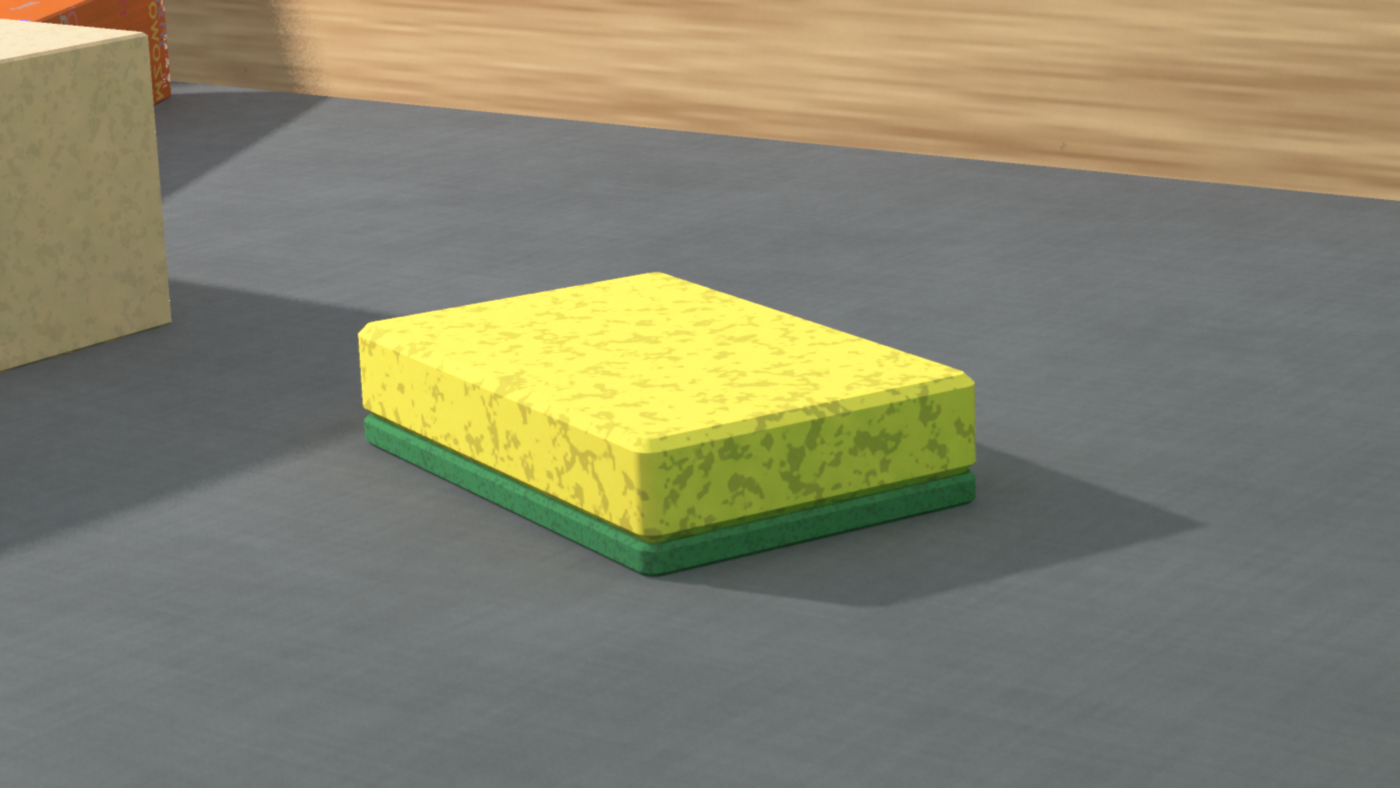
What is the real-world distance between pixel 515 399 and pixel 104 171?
0.184 m

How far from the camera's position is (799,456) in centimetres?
56.5

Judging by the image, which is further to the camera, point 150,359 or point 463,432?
point 150,359

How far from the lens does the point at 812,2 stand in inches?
37.96

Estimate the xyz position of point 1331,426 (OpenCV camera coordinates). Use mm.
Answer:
(127, 7, 631)

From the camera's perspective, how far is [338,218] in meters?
0.863

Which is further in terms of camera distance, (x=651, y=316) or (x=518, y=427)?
(x=651, y=316)

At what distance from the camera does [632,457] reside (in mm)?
550

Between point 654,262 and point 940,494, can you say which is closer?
point 940,494

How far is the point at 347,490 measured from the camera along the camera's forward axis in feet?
2.012

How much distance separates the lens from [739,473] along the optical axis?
22.00 inches

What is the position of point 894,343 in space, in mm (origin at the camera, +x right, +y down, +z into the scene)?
(44, -11, 708)

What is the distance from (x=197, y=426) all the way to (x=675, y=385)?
0.128 meters

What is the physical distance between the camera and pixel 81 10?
983 mm

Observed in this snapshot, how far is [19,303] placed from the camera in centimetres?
71.2

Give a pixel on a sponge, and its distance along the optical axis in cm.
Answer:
(669, 419), 56.1 cm

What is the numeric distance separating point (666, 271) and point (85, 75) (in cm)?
15.4

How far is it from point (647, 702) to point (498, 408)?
10.9 centimetres
